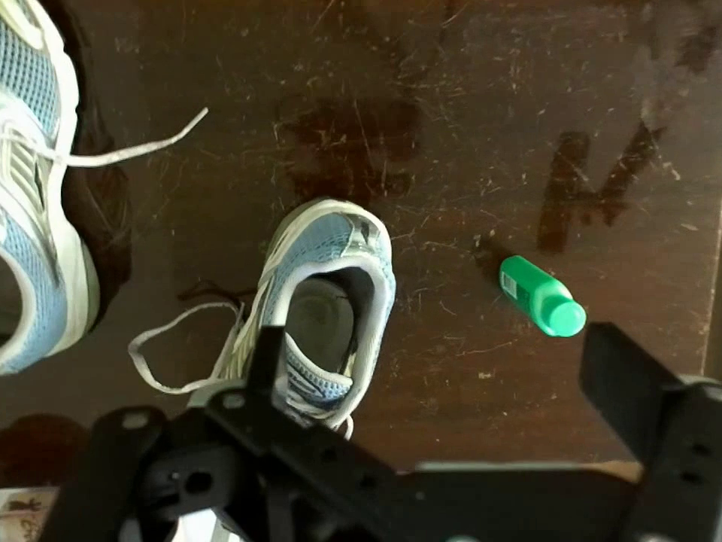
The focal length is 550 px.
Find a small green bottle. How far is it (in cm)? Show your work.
Pixel: (538, 293)
Opposite edges: (524, 312), (558, 280)
Apparent size = √((558 - 524)² + (312 - 280)²) = 47 px
Real size ≈ 3.1 cm
Depth = focal length × real size / apparent size = 550 × 3.1 / 47 = 36.3 cm
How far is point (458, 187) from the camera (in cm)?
40.6
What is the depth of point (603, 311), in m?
0.429
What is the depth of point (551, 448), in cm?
45.9
